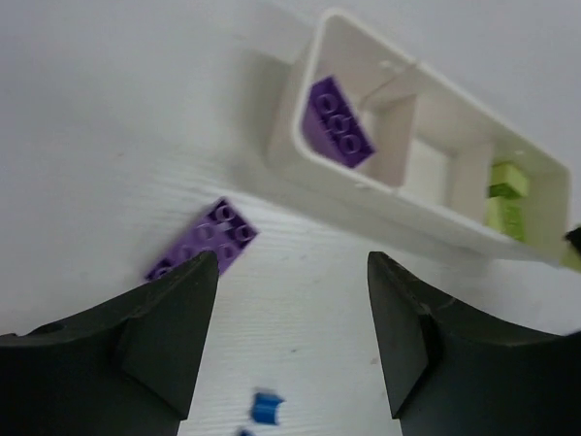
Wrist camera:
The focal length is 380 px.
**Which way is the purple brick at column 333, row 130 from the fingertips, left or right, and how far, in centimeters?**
That's 2.0cm right.

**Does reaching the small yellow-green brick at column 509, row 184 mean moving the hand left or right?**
Confirmed: right.

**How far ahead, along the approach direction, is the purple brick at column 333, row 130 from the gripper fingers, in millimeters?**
I'd say 128mm.

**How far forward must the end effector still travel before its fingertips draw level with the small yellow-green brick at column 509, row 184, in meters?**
Around 0.153m forward.

